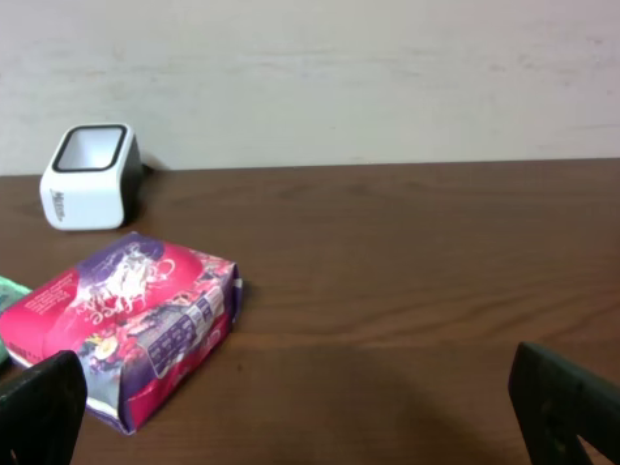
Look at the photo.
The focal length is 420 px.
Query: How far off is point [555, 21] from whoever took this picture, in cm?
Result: 50.4
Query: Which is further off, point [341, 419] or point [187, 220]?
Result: point [187, 220]
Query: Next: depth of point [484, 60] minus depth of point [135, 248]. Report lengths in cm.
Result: 19.8
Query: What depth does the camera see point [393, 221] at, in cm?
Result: 47.3
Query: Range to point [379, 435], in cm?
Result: 25.7
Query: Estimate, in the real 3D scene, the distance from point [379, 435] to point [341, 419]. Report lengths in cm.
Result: 2.4
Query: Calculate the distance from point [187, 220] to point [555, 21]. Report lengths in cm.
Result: 48.7
